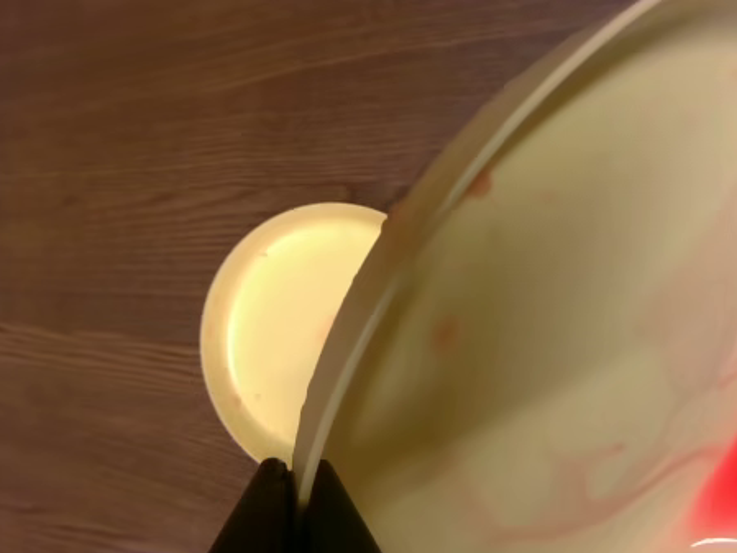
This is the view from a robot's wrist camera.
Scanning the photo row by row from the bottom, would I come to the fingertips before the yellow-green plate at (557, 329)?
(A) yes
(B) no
A
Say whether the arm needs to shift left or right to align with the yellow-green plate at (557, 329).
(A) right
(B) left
A
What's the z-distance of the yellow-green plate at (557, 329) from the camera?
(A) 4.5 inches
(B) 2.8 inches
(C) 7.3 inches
A
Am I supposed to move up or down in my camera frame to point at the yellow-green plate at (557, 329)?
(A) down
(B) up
B
